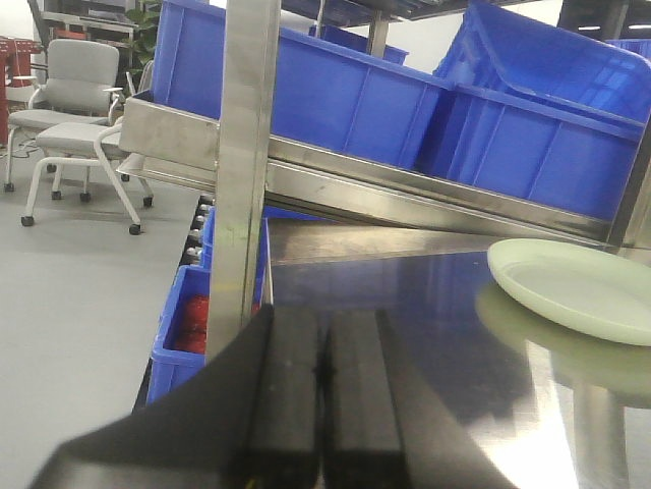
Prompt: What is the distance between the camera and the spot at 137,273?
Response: 6.9 ft.

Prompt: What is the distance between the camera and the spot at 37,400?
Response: 4.4 ft.

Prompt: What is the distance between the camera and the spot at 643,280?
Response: 1.9 ft.

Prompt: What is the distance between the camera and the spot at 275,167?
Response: 2.2 ft.

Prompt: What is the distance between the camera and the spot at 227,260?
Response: 2.3 ft.

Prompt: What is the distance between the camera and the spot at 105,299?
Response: 6.2 ft.

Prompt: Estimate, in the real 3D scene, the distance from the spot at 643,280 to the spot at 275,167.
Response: 1.5 ft.

